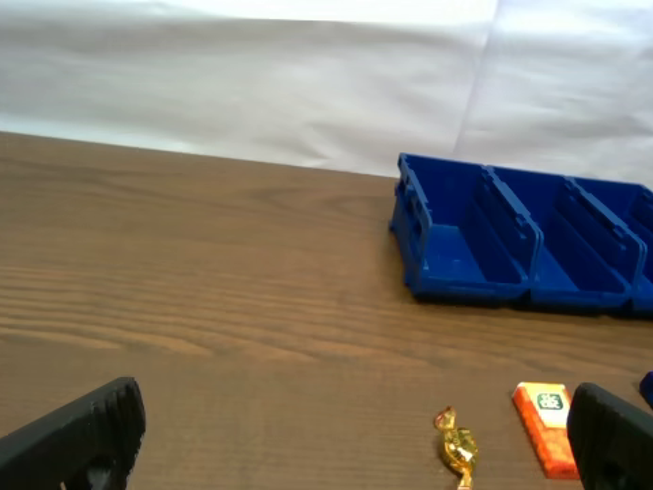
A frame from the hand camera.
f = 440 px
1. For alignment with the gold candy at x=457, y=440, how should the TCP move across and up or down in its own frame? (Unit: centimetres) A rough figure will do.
The gripper should go 6 centimetres to the right and 15 centimetres down.
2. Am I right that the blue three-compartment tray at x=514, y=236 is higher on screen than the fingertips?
Yes.
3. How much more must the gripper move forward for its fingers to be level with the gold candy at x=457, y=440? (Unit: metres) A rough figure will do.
Around 0.12 metres forward.
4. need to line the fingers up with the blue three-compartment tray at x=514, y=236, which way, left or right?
Should be right.
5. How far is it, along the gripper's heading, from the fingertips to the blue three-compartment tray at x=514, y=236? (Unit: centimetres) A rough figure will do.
Around 30 centimetres forward.
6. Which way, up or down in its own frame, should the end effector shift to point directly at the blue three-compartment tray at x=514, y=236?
The gripper should go down.
